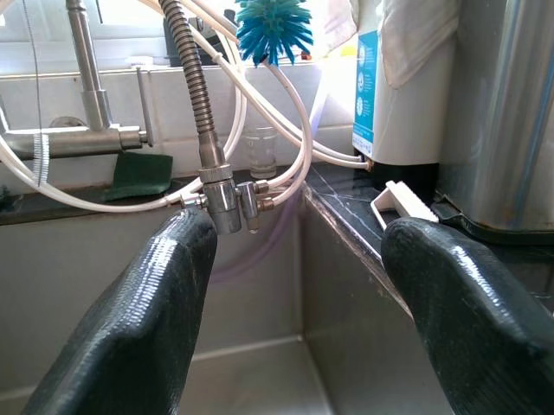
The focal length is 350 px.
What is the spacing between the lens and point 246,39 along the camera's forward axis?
0.245m

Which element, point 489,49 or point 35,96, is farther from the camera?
point 35,96

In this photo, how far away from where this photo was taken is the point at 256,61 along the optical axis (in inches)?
10.29

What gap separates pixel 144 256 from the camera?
0.069 m

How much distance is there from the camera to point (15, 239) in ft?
1.148

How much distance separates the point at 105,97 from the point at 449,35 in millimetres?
317

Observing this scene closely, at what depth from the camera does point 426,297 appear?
0.268 ft

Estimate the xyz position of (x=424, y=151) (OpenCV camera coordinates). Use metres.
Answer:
(0.133, -0.050, 0.318)

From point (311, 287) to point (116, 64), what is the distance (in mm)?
366

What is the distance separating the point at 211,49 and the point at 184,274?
293mm

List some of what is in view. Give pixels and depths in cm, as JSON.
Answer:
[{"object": "tap hose fitting", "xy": [227, 194], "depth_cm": 25.4}]

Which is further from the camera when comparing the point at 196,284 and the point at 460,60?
the point at 460,60

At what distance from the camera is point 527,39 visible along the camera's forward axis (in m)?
0.202

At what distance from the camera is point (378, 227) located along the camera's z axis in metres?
0.272

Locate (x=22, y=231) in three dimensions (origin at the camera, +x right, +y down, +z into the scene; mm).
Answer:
(-262, 27, 348)

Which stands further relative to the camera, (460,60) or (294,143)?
(294,143)

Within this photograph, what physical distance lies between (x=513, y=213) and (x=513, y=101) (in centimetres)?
7.3

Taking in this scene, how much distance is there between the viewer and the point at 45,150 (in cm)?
30.6
